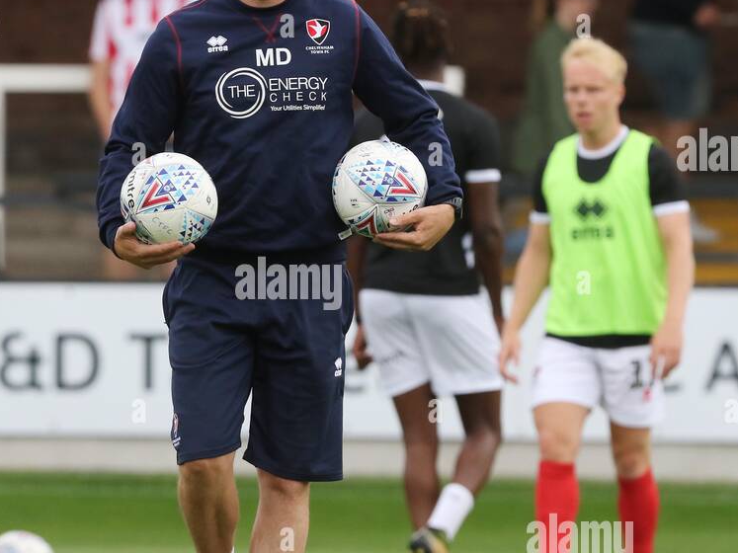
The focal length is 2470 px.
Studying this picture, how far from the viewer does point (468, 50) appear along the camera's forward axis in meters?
24.0

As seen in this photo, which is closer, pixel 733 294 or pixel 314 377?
pixel 314 377

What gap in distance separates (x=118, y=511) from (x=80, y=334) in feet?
4.95

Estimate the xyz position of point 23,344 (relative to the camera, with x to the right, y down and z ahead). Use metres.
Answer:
(-2.13, 0.42, 15.13)

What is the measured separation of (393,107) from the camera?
716cm

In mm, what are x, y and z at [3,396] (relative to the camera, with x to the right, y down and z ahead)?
(-2250, 738, 15125)

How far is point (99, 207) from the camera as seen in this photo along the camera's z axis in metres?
7.00

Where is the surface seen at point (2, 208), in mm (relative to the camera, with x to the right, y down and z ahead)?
(-2371, -439, 15921)

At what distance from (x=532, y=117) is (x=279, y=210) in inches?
405

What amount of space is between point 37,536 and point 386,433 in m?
3.79

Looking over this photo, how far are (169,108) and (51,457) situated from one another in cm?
868

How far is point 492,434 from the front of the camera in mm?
10597

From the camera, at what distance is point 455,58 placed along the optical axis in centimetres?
2376

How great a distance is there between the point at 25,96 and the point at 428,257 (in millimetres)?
13232

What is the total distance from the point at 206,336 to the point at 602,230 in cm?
319

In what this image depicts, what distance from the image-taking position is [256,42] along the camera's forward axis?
6.91 meters

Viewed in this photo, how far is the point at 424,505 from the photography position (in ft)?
34.3

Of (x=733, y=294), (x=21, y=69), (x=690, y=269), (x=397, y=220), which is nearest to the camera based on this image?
(x=397, y=220)

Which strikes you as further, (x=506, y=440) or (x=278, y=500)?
(x=506, y=440)

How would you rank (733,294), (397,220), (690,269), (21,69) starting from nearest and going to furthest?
1. (397,220)
2. (690,269)
3. (733,294)
4. (21,69)

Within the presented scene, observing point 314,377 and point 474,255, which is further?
point 474,255

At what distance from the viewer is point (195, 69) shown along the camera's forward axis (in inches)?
272

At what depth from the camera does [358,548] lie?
12.5 metres
